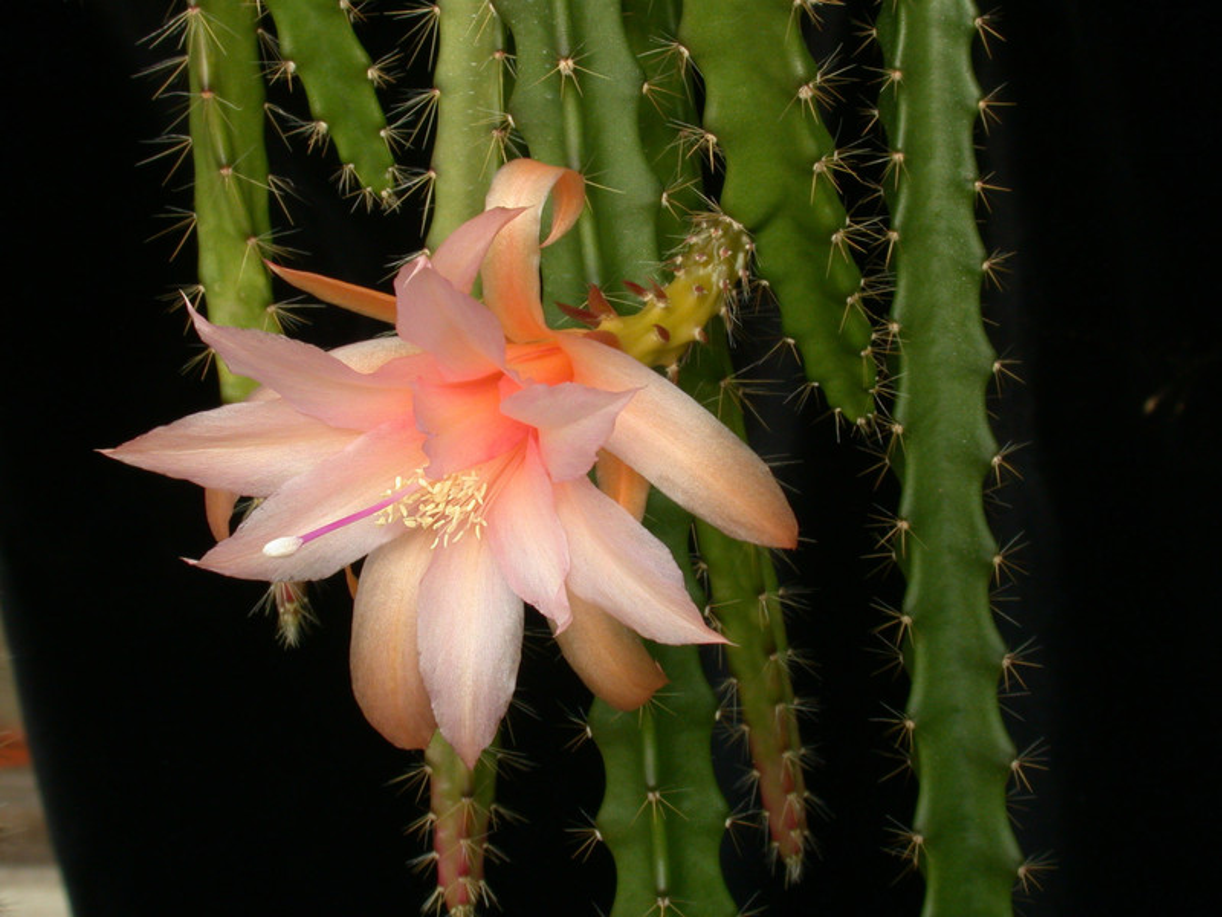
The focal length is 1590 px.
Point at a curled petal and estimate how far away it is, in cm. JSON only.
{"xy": [686, 448], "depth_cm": 19.7}
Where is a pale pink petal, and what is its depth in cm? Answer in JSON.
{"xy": [237, 445], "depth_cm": 21.3}
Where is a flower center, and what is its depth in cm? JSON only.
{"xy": [411, 511], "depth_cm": 21.7}
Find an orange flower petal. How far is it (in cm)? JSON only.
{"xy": [524, 240], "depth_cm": 20.4}
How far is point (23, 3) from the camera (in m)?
0.31
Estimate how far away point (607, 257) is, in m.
0.23
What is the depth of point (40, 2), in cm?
31.5
